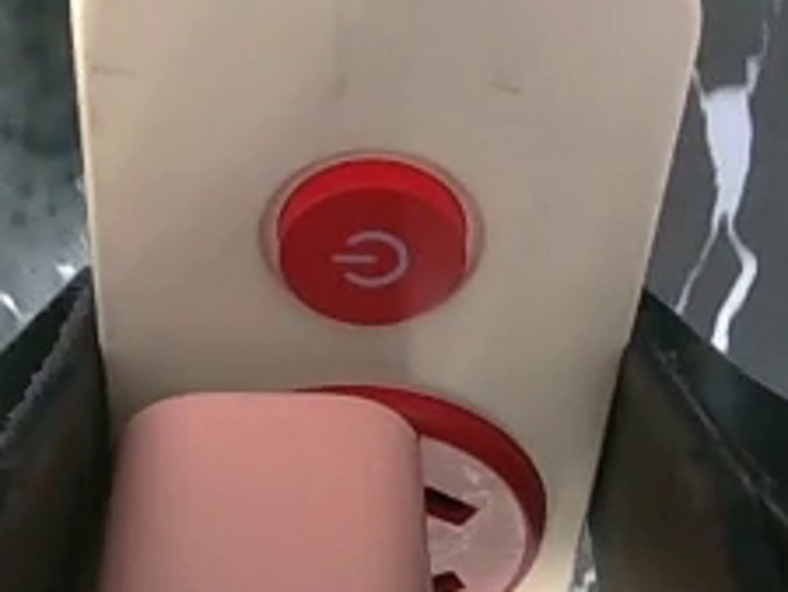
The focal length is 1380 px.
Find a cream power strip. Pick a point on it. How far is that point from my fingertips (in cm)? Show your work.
Where the fingertips would meet: at (361, 299), depth ≈ 14.9 cm
Cream power strip: at (383, 71), depth ≈ 9.7 cm
Forward = object depth - fingertip depth = 9.7 - 14.9 = -5.2 cm
Right of the fingertips ≈ 0.2 cm
Down from the fingertips ≈ -2.3 cm
Total distance = √(forward² + right² + down²) = √((-5.2)² + 0.2² + (-2.3)²) = 5.7 cm
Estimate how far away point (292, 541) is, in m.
0.101
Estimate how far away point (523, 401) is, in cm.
10.3
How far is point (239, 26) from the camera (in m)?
0.095
